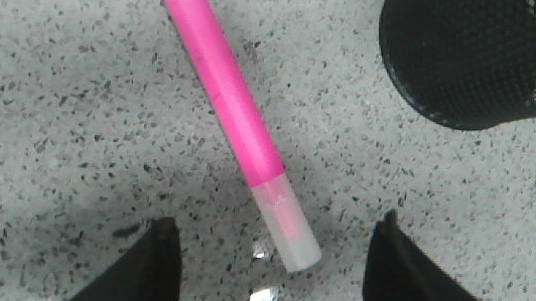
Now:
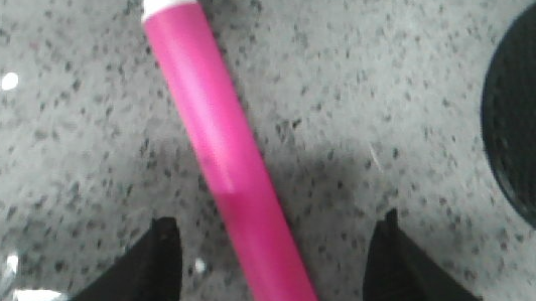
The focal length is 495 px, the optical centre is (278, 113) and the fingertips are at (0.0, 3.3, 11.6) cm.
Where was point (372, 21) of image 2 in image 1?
out of view
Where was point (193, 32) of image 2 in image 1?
out of view
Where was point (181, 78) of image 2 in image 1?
[181, 5]
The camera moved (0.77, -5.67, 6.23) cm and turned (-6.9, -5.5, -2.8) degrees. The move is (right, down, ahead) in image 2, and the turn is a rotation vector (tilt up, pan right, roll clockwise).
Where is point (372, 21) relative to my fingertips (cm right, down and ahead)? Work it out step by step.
In image 1: out of view, so can't triangulate
Depth ≈ 14.5 cm
Right of the camera = (x − centre x) × depth / focal length = (372 − 278) × 14.5 / 495 = 2.8 cm
Down from the camera = (y − centre y) × depth / focal length = (21 − 113) × 14.5 / 495 = -2.7 cm
Offset = (right, down, depth) − fingertips = (2.8, -2.7, 14.5) − (0.0, 3.3, 11.6) = (2.8, -6.0, 2.9) cm
Between the fingers? no
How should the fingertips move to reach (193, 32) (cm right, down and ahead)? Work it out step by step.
In image 1: out of view, so can't triangulate
Depth ≈ 12.4 cm
Right of the camera = (x − centre x) × depth / focal length = (193 − 278) × 12.4 / 495 = -2.1 cm
Down from the camera = (y − centre y) × depth / focal length = (32 − 113) × 12.4 / 495 = -2.0 cm
Offset = (right, down, depth) − fingertips = (-2.1, -2.0, 12.4) − (0.0, 3.3, 11.6) = (-2.1, -5.3, 0.8) cm
Between the fingers? no
